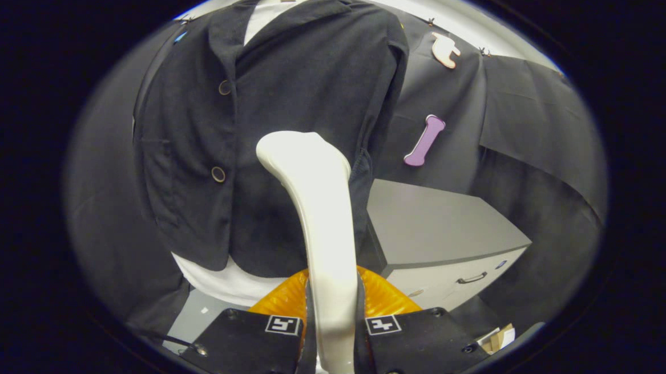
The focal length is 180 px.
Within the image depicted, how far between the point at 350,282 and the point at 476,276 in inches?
16.52

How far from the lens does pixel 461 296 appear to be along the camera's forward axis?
1.108 ft

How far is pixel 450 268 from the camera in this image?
22.6 centimetres

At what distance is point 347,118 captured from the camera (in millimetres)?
213

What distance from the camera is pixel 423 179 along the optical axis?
90.6cm

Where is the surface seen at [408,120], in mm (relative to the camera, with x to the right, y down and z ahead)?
(341, -353, 733)

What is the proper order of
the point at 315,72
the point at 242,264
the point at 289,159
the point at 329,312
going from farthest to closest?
the point at 242,264 > the point at 315,72 > the point at 289,159 > the point at 329,312

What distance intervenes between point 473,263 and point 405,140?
69.0cm

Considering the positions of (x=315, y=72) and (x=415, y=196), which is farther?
(x=415, y=196)

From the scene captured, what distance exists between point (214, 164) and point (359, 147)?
0.186 metres

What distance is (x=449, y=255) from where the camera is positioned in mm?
222

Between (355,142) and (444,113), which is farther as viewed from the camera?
(444,113)

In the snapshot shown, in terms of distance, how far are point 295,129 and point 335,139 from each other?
0.050 metres

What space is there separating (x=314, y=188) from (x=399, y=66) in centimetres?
26.1

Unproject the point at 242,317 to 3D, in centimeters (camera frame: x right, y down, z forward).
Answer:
(-4.1, 6.6, 5.2)

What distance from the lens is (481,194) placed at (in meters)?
0.808

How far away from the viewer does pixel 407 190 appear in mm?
473

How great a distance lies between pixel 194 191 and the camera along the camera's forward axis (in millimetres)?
198

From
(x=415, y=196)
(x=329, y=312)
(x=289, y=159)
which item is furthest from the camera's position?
(x=415, y=196)

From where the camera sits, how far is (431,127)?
768 millimetres

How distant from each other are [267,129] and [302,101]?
56mm

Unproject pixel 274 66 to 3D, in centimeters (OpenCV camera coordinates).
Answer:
(-7.4, -17.3, 17.0)

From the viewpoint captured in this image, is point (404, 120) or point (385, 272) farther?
point (404, 120)
